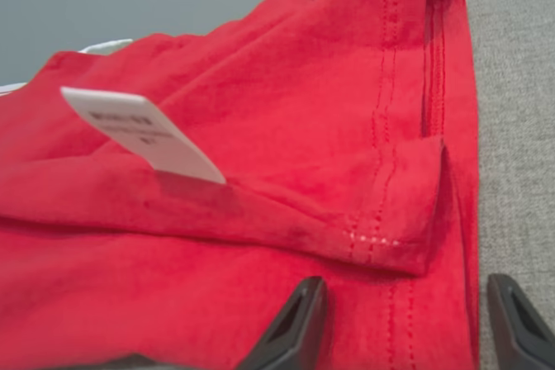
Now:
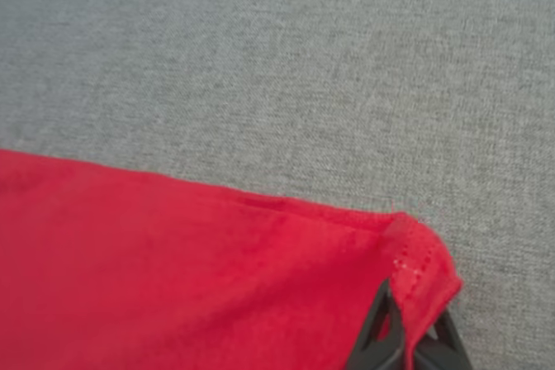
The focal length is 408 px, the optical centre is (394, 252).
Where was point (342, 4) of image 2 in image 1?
hidden
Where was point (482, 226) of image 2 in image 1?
[511, 117]
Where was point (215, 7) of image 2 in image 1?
hidden
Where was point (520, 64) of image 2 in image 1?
[505, 30]
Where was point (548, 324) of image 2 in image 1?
out of view
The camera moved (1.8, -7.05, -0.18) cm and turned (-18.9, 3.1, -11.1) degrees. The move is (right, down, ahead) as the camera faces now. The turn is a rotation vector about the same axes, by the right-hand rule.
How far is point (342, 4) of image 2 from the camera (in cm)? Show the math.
Same point in image 1: hidden, so can't triangulate
Depth by eye ≈ 15.1 cm
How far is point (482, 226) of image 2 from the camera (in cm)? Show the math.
Same point in image 1: (511, 117)
Lens distortion: small
Without the rotation = (511, 117) rotated by (18.9, -3.1, 11.1) degrees = (548, -23)
Shift in y = -23 − 226 = -249 px
Pixels from centre = -23 − 252 = -275 px
Depth = (focal length × move down − pixels from centre × move ahead) / shift = (408 × (-7.05) − (-275) × (-0.18)) / (-249) = (-2876.4 − 49.5) / (-249) = -2925.9 / (-249) = 11.8 cm
